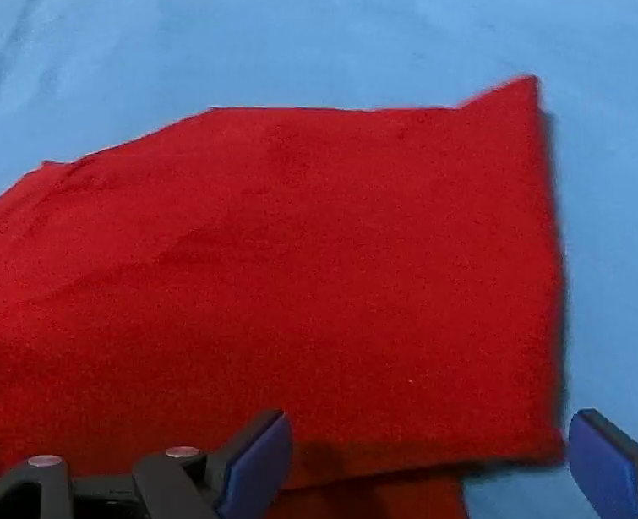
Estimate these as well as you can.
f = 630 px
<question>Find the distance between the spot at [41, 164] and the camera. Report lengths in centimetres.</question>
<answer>37.6 centimetres</answer>
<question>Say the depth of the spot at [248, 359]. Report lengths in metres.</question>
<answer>0.213 metres</answer>
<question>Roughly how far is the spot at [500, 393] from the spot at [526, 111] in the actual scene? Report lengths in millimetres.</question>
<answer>118 millimetres</answer>
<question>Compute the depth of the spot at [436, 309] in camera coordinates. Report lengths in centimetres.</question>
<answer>19.8 centimetres</answer>
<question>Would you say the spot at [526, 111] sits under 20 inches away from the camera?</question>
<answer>Yep</answer>
